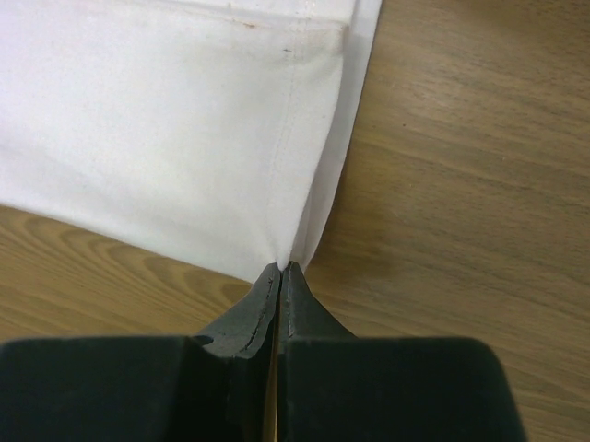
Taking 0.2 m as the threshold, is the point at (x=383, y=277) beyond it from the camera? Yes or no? no
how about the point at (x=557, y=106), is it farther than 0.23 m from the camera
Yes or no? no
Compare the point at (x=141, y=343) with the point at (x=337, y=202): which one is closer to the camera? The point at (x=141, y=343) is closer to the camera.
